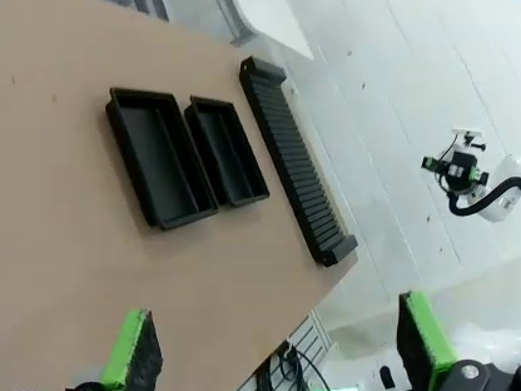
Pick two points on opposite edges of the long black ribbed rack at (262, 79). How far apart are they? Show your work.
Actual span ≈ 46.9 cm
Edge pixels: (253, 58), (338, 260)
Span in the image = √((338 − 253)² + (260 − 58)²) = 219 px
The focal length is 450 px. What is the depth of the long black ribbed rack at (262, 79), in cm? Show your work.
Depth = focal length × actual span ÷ span in the image = 450 × 46.9 ÷ 219 = 96.4 cm
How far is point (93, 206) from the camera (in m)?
0.466
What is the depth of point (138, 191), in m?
0.536
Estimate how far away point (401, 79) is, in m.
2.032
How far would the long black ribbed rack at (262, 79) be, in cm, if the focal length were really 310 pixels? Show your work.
Depth = focal length × actual span ÷ span in the image = 310 × 46.9 ÷ 219 = 66.4 cm
